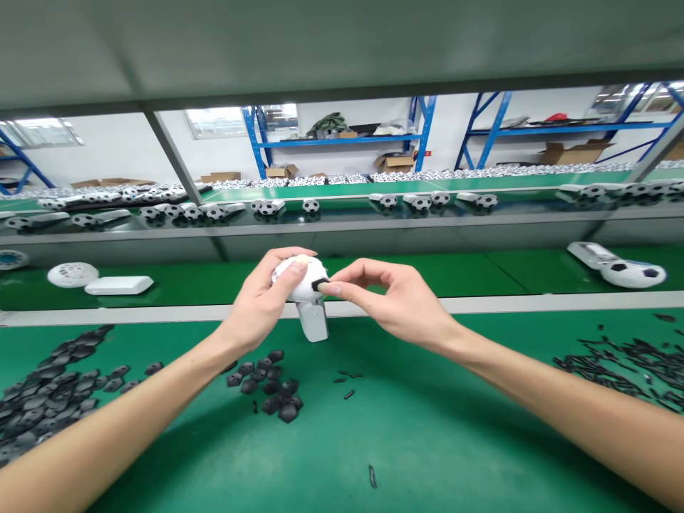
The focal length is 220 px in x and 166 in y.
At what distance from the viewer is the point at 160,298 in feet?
1.40

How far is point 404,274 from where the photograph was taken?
8.10 inches

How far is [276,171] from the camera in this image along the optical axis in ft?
7.89

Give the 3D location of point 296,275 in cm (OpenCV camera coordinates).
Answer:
(-4.1, 2.3, 19.9)

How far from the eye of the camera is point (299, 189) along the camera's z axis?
2352 mm

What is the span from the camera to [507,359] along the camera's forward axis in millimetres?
180

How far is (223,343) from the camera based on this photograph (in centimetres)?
18.5

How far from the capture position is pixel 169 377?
168 millimetres

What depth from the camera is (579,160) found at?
294.5 centimetres

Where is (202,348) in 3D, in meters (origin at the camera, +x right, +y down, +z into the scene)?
(-0.120, 0.105, 0.185)

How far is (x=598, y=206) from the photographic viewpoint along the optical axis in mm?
973

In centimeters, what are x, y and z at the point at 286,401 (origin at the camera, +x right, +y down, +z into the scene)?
(-6.1, 21.0, 24.4)
